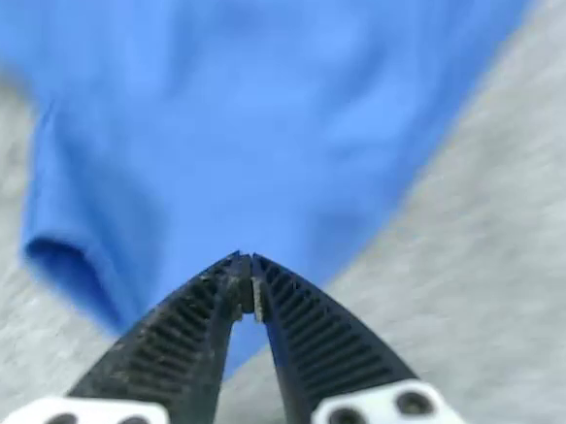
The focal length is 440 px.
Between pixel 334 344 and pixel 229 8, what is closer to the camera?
pixel 334 344

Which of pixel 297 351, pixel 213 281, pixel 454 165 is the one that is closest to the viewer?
pixel 297 351

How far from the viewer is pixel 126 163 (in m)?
0.161

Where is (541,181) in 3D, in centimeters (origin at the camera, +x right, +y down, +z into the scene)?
(11.3, -1.3, 19.4)

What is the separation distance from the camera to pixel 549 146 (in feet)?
0.625

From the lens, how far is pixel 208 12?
0.503 ft

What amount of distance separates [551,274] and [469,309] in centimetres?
4.3

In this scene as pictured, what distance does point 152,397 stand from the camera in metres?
0.080

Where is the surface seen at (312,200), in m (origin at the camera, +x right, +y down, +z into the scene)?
(0.012, -0.005, 0.177)

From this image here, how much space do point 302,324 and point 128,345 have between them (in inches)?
1.48

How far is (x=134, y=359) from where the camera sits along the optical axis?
0.089 metres

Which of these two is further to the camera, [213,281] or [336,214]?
[336,214]

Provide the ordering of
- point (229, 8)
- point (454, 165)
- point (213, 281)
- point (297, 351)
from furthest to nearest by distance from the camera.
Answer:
point (454, 165) > point (229, 8) > point (213, 281) > point (297, 351)

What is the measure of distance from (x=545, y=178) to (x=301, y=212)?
11.0 cm

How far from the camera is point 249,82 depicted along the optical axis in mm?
162

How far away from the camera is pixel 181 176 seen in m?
0.166

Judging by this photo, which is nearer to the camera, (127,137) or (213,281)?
(213,281)

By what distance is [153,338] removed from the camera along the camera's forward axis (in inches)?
3.74

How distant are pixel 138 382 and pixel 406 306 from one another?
14.2 centimetres

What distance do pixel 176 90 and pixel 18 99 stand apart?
52 millimetres

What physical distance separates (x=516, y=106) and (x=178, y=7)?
0.458 ft

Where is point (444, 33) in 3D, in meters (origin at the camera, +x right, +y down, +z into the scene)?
(0.062, -0.069, 0.170)

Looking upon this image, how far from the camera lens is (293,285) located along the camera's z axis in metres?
0.116
